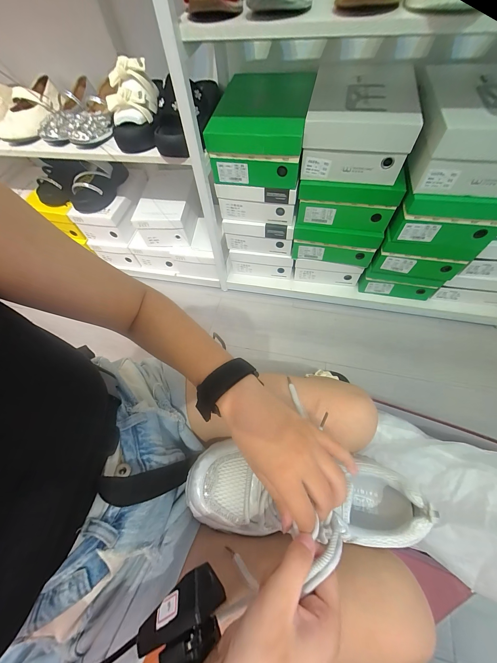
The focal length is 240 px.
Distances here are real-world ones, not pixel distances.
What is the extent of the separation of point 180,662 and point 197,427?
21.5 centimetres

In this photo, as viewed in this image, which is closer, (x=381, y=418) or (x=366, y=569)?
(x=366, y=569)

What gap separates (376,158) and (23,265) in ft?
2.147

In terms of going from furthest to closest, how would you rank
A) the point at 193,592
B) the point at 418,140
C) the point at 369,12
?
the point at 418,140
the point at 369,12
the point at 193,592

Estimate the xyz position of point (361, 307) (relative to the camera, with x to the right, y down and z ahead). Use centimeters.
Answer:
(40.0, -8.6, 86.4)

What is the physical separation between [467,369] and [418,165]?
1.988ft

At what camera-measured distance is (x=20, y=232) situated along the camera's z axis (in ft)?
0.516

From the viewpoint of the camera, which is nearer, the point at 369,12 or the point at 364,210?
the point at 369,12

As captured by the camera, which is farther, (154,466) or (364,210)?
(364,210)

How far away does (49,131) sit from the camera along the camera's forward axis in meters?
0.607

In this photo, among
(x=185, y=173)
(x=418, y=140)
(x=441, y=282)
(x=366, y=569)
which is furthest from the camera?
(x=185, y=173)

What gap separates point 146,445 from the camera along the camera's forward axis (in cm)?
28.9

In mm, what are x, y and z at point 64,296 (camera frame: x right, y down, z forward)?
(-148, -28, 197)

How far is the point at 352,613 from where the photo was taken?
0.695ft

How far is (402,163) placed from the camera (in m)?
0.530

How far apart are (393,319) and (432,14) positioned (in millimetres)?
684

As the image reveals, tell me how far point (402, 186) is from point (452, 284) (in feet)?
1.229

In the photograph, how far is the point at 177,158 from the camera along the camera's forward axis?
566 millimetres

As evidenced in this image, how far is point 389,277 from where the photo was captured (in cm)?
75.7

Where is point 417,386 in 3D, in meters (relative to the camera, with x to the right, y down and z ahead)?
(0.512, 0.167, 0.743)

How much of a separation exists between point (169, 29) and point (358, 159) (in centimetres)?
41.1

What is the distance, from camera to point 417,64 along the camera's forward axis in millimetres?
575

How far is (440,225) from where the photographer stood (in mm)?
576
